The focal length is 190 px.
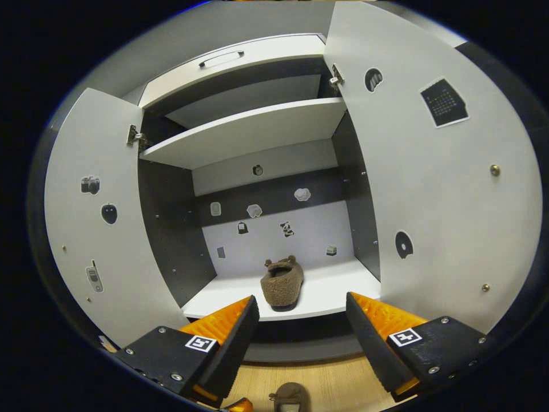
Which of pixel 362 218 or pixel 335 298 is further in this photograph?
pixel 362 218

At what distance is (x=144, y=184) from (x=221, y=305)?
38.9cm

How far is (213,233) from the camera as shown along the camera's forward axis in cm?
61.2

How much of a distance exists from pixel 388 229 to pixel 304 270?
371 mm

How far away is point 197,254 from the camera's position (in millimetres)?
541

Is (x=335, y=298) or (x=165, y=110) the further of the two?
(x=165, y=110)

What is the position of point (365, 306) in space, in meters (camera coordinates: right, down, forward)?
(0.066, 0.086, 0.104)

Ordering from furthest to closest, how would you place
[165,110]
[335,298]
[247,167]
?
[247,167]
[165,110]
[335,298]

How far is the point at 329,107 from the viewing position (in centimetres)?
33.1

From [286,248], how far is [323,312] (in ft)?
0.985

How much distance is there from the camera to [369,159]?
0.840 ft

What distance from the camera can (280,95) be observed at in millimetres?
481

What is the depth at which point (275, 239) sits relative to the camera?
590 millimetres

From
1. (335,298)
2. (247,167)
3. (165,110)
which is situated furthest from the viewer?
(247,167)

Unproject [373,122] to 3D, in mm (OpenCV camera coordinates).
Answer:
(135, -136, 204)

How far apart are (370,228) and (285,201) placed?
0.968ft

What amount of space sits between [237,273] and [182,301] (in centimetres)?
25.6

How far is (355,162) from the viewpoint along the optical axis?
36.7 cm

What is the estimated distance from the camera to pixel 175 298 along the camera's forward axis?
0.359m

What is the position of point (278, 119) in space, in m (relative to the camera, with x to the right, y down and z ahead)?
(0.003, -0.221, 0.370)

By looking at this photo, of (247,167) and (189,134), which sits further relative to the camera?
(247,167)

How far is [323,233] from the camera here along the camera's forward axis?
57.3 centimetres

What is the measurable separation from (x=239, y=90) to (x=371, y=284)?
2.204 feet
